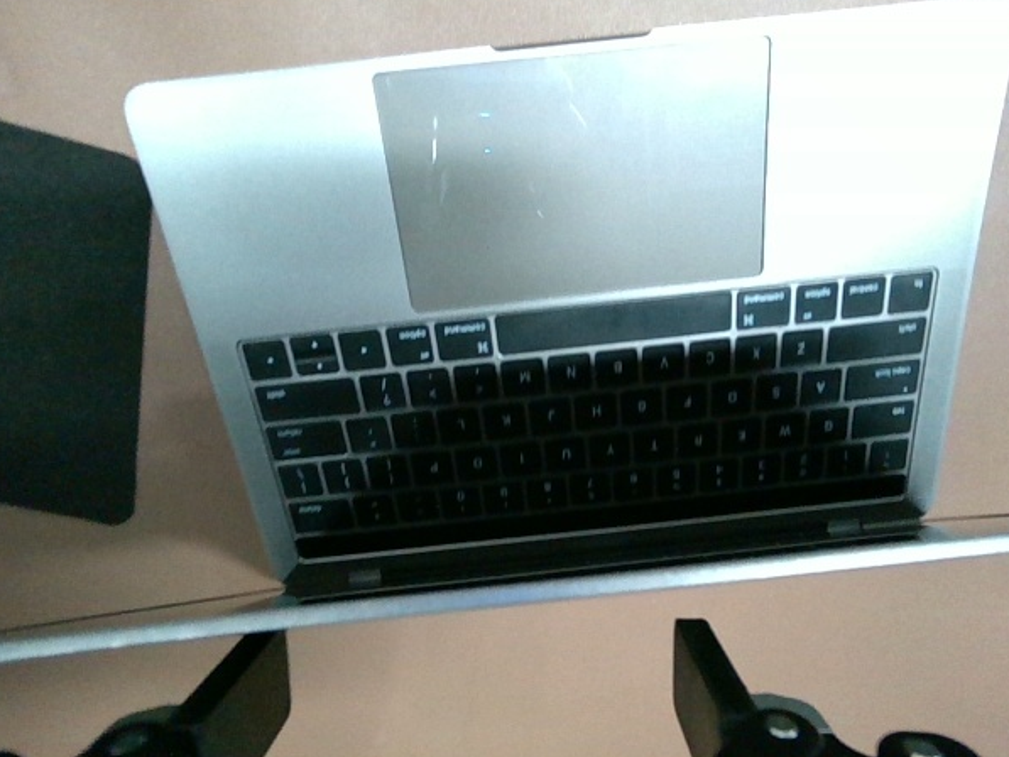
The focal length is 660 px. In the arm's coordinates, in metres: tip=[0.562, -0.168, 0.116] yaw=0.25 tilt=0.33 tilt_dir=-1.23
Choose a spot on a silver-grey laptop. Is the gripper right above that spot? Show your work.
Silver-grey laptop: pixel (597, 304)
Where the gripper would land: (491, 425)
Offset right in the image: about 0.043 m
Offset up in the image: about 0.050 m
Image right, in the arm's axes = (cos(yaw), sin(yaw)) = (cos(0.25), sin(0.25)) = (0.969, 0.247)
Image up, in the arm's axes = (-sin(yaw), cos(yaw)) = (-0.247, 0.969)
Move = offset right * image right + offset up * image up = 0.043 * (0.969, 0.247) + 0.050 * (-0.247, 0.969) = (0.029, 0.059) m
New position = tip + move = (0.562, -0.168) + (0.029, 0.059) = (0.591, -0.109) m
Distance to move = sqrt(0.029^2 + 0.059^2) = 0.066 m
Lined up (within 0.02 m)? 0.066 >= 0.02, so no
